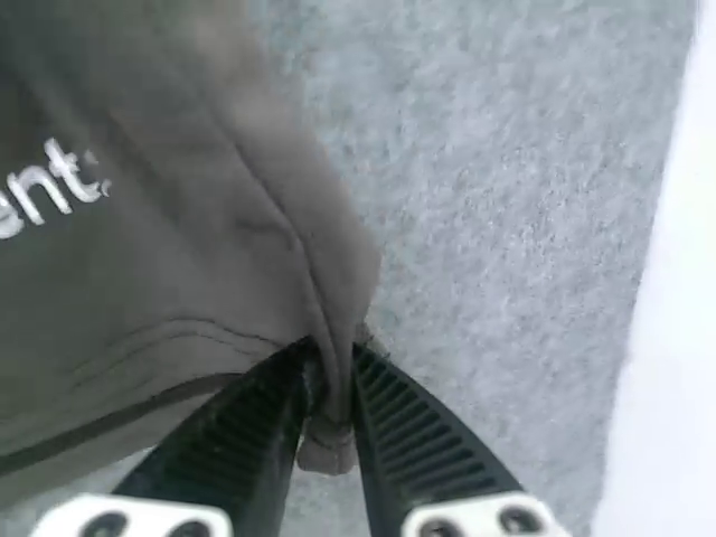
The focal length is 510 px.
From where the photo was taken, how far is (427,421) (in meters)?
0.10

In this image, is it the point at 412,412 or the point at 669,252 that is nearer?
the point at 412,412

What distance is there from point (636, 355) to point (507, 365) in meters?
0.09

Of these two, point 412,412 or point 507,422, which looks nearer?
point 412,412

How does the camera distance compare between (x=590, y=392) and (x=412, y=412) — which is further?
(x=590, y=392)

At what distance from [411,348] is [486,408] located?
0.229ft

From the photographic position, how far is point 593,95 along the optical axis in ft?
0.87

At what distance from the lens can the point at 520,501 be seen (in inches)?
3.00

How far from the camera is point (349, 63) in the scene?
207 mm

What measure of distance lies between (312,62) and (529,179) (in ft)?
0.42

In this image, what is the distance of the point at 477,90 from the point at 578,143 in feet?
0.23

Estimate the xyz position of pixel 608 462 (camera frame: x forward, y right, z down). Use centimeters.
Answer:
(34.7, 17.2, 13.5)

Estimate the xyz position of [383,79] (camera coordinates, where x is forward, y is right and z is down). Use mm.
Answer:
(215, 12, -78)

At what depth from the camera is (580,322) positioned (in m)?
0.30

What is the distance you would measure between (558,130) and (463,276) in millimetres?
89

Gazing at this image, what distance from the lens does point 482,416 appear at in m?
0.29

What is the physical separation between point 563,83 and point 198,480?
24.9 cm

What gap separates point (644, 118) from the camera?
0.917ft

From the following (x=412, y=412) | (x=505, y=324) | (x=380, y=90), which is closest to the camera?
(x=412, y=412)

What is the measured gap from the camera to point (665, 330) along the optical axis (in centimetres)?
30.8

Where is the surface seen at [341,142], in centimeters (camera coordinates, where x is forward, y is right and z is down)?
(21.4, -0.6, -5.1)

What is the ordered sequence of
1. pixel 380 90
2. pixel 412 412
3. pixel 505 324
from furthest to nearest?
pixel 505 324, pixel 380 90, pixel 412 412

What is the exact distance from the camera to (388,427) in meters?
0.10
